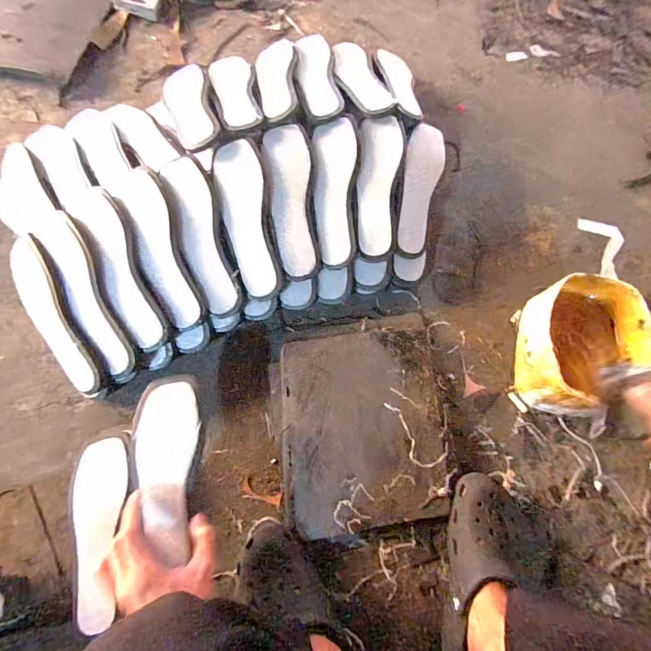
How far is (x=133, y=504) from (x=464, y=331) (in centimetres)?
55.2

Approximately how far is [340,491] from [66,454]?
43.1 cm

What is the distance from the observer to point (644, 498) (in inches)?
22.50

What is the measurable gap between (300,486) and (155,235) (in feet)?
1.417

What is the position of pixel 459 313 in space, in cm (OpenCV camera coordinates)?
(23.3, -2.0, 65.4)

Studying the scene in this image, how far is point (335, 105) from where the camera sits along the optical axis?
619 mm

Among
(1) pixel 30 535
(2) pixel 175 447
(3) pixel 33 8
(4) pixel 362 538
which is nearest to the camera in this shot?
(2) pixel 175 447

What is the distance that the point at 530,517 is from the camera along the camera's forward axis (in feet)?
1.842

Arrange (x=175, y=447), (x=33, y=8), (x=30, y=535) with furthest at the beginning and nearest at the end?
(x=33, y=8), (x=30, y=535), (x=175, y=447)

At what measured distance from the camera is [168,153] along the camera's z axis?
0.615 meters

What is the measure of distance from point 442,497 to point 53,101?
106.2cm

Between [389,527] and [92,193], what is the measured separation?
2.231ft

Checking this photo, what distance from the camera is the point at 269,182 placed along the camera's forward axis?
0.587 metres

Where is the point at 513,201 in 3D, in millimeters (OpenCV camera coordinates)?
(377, -249, 753)

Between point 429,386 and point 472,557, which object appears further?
point 429,386

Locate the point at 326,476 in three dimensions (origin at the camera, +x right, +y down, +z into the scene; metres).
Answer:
(0.002, 0.223, 0.554)

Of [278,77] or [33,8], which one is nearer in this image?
[278,77]

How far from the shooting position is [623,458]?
59.4cm

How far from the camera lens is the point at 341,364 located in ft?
1.954

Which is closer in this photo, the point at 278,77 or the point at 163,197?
the point at 163,197

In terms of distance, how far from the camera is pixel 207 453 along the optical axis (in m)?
0.591

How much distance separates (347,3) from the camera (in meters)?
0.862

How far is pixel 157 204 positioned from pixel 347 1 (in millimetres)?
702
